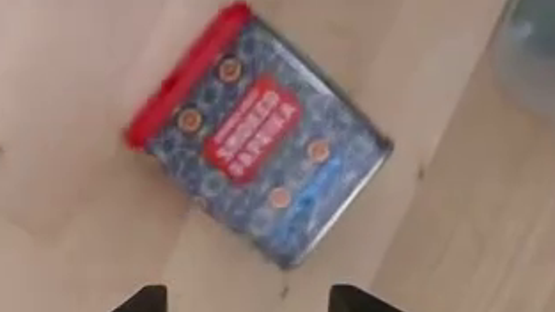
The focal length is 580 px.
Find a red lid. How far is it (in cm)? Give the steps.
Position in the image: (231, 20)
Endpoints: (128, 144), (246, 2)
Span in pixels = √((246 - 128)² + (144 - 2)²) = 185 px
Physical span ≈ 6.7 cm
Depth = focal length × physical span / span in pixels = 580 × 6.7 / 185 = 21.0 cm
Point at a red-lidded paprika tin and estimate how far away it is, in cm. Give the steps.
Position in the image: (257, 135)
Endpoints: (178, 65), (343, 210)
Span in pixels = √((343 - 178)² + (210 - 65)²) = 220 px
Physical span ≈ 8.3 cm
Depth = focal length × physical span / span in pixels = 580 × 8.3 / 220 = 21.9 cm
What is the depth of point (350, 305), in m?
0.096
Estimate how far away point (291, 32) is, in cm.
24.9
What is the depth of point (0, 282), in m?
0.241
